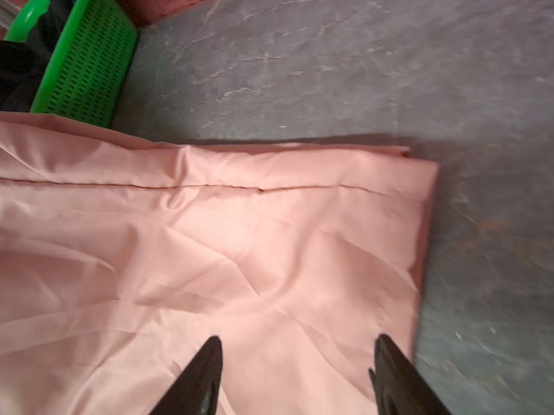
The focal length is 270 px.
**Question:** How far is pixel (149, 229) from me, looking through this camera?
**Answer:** About 25.3 cm.

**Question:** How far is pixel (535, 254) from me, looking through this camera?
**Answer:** About 15.1 cm.

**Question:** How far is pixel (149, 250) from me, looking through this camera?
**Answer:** About 25.1 cm.

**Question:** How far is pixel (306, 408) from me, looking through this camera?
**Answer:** About 17.7 cm.

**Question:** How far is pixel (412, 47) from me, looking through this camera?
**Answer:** About 22.3 cm.

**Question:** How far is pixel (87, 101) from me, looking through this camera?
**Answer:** About 39.3 cm.

